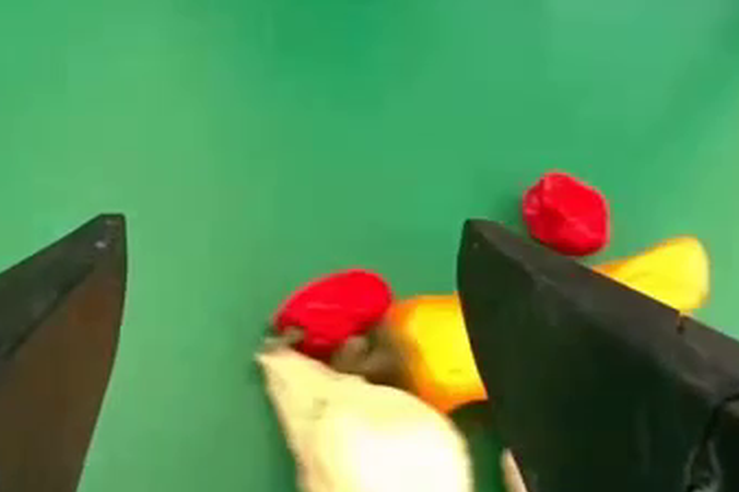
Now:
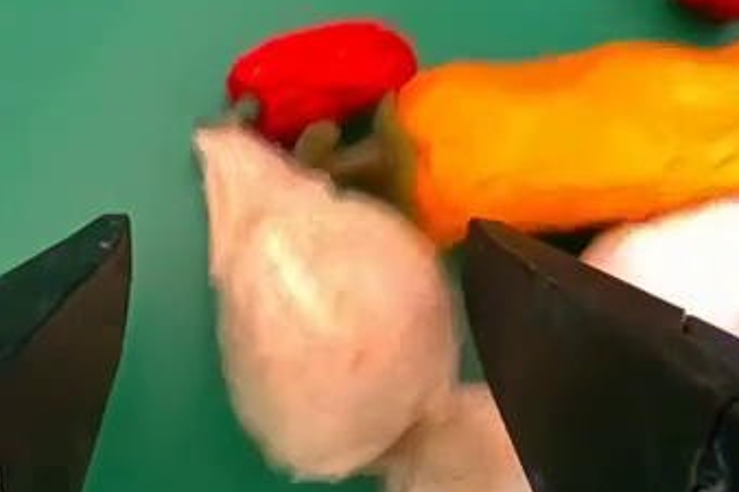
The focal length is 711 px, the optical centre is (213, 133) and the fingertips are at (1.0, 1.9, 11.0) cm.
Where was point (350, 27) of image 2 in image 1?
[349, 273]
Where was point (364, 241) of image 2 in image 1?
[398, 412]
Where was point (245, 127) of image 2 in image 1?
[291, 349]
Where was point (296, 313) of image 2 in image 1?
[362, 464]
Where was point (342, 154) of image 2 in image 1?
[367, 358]
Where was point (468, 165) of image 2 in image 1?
[447, 358]
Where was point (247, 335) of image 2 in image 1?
[328, 485]
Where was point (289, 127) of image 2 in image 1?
[325, 345]
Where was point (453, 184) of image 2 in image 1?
[439, 373]
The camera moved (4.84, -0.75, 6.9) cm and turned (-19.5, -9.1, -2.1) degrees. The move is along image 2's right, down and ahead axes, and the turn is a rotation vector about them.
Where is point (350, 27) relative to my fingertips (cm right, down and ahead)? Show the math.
Match in image 1: (349, 273)
Lens distortion: small
Without the rotation = (349, 273) rotated by (19.5, 9.1, 2.1) degrees = (469, 36)
Shift in x = 469 − 350 = 119 px
Pixels from centre = 469 − 213 = 256 px
Depth = (focal length × move right − pixels from centre × move ahead) / shift = (711 × 4.84 − 256 × 6.9) / 119 = (3441.24 − 1766.4) / 119 = 1674.84 / 119 = 14.1 cm
Right of the camera = (x − centre x) × depth / focal length = (350 − 213) × 14.1 / 711 = 2.7 cm
Down from the camera = (y − centre y) × depth / focal length = (27 − 133) × 14.1 / 711 = -2.1 cm
From the fingertips = (right, down, depth) − fingertips = (2.7, -2.1, 14.1) − (1.0, 1.9, 11.0) = (1.7, -4.0, 3.1) cm
Is that point where the fingertips would close? no
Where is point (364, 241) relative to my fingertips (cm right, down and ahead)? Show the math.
Match in image 1: (398, 412)
Lens distortion: small
Without the rotation = (398, 412) rotated by (19.5, 9.1, 2.1) degrees = (501, 172)
Shift in x = 501 − 364 = 137 px
Pixels from centre = 501 − 213 = 288 px
Depth = (focal length × move right − pixels from centre × move ahead) / shift = (711 × 4.84 − 288 × 6.9) / 137 = (3441.24 − 1987.2) / 137 = 1454.04 / 137 = 10.6 cm
Right of the camera = (x − centre x) × depth / focal length = (364 − 213) × 10.6 / 711 = 2.3 cm
Down from the camera = (y − centre y) × depth / focal length = (241 − 133) × 10.6 / 711 = 1.6 cm
From the fingertips = (right, down, depth) − fingertips = (2.3, 1.6, 10.6) − (1.0, 1.9, 11.0) = (1.3, -0.3, -0.4) cm
Is that point where the fingertips would close? yes
